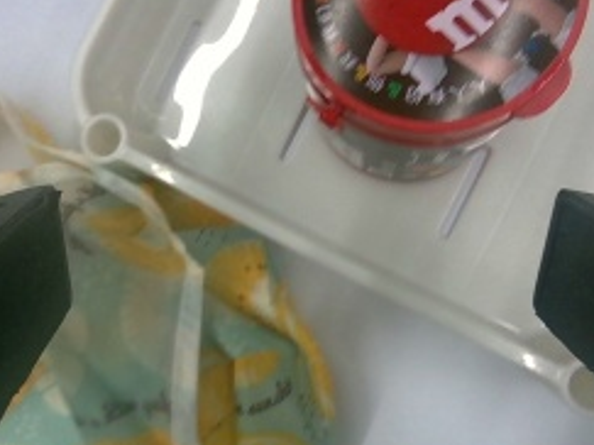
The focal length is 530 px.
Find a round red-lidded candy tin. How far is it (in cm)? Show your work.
Location: (441, 15)
Edge pixels: (301, 57), (568, 57)
Span in the image = 568 - 301 = 267 px
Physical span ~ 5.7 cm
Distance from the camera = focal length * physical span / span in the image = 530 * 5.7 / 267 = 11.3 cm
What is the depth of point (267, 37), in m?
0.205
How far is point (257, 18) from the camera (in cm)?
20.6
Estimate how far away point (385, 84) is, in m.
0.117
